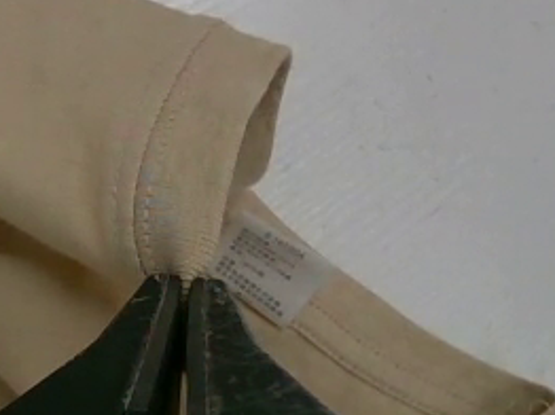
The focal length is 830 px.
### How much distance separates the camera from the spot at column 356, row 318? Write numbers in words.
twenty-six centimetres

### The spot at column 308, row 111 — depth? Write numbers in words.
twenty-seven centimetres

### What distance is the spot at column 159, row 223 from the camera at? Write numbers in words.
fifteen centimetres

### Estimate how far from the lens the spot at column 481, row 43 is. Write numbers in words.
thirty centimetres

